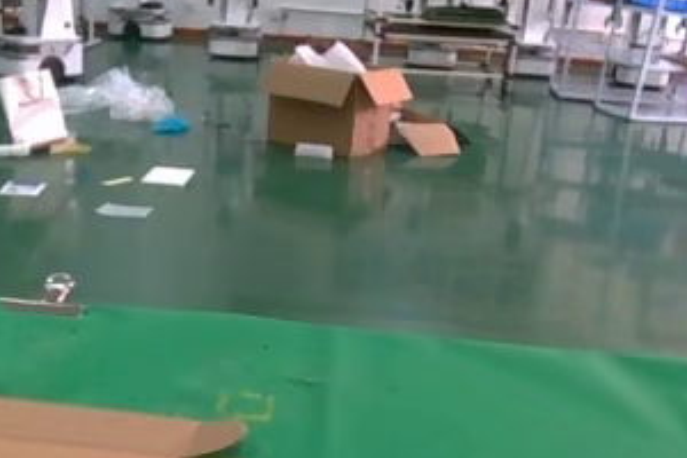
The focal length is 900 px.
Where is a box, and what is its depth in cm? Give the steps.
Location: (333, 108)
Opposite edges: (271, 104), (389, 115)
Size in pixels = √((389 − 271)² + (115 − 104)²) = 119 px
Real size ≈ 55.1 cm
Depth = focal length × real size ÷ size in pixels = 900 × 55.1 ÷ 119 = 416.7 cm
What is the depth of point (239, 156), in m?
3.999
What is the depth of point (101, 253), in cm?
298.1
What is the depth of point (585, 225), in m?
3.455
